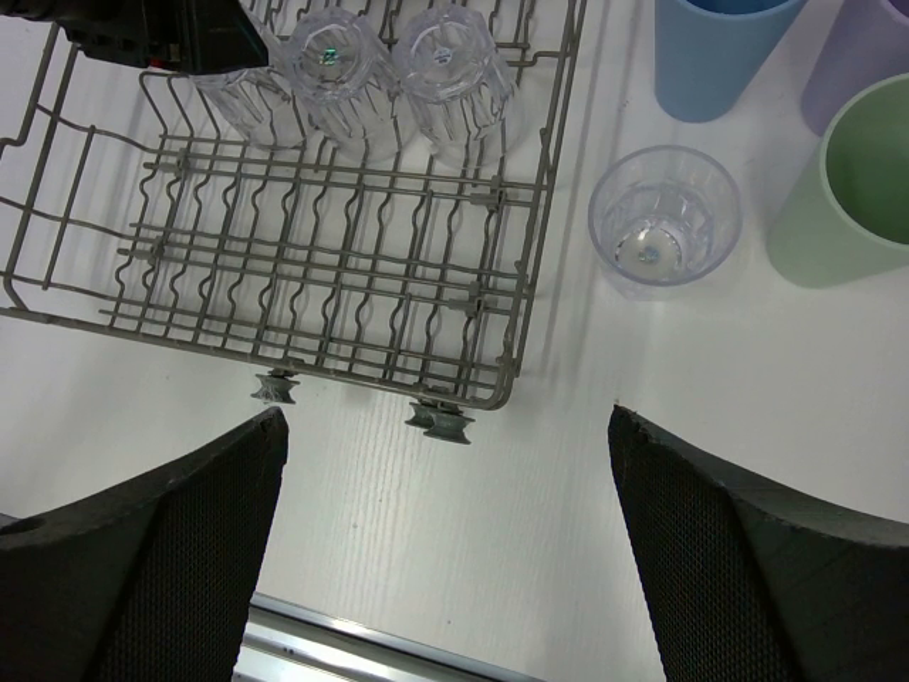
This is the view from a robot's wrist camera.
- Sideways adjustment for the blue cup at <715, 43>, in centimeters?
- 14.8 centimeters to the right
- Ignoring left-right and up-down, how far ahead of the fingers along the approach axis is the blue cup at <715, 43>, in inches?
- 9.4 inches
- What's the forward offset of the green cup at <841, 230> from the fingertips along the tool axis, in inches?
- 5.1 inches
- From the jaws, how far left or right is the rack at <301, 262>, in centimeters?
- 11.9 centimeters to the left
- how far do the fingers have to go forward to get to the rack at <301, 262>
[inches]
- 10.4 inches
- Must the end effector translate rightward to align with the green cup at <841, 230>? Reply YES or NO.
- YES
